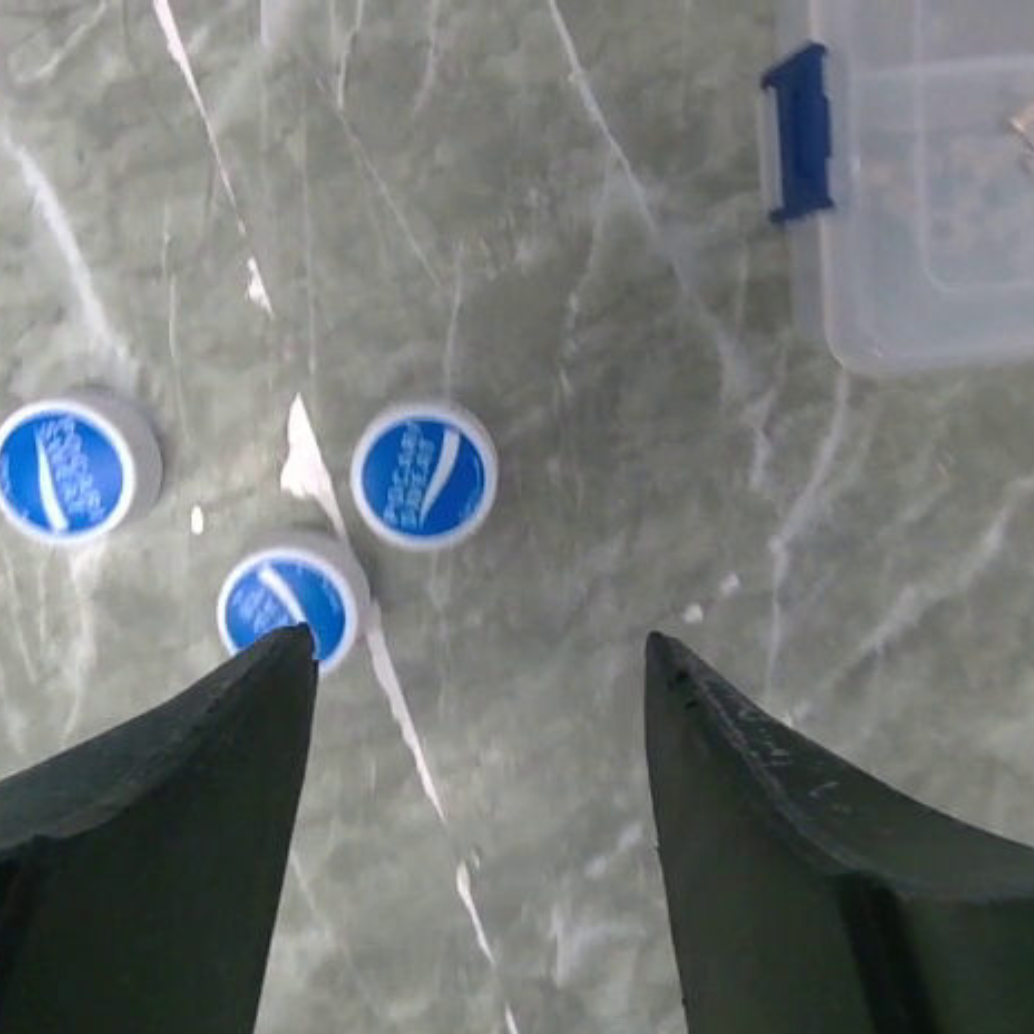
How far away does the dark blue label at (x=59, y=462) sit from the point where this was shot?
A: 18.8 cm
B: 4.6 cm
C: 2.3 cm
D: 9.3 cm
A: 18.8 cm
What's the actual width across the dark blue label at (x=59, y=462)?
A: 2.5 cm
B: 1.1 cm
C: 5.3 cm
A: 2.5 cm
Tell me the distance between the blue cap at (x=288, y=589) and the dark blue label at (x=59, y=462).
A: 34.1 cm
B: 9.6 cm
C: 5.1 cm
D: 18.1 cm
C: 5.1 cm
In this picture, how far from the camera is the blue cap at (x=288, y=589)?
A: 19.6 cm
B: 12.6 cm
A: 19.6 cm
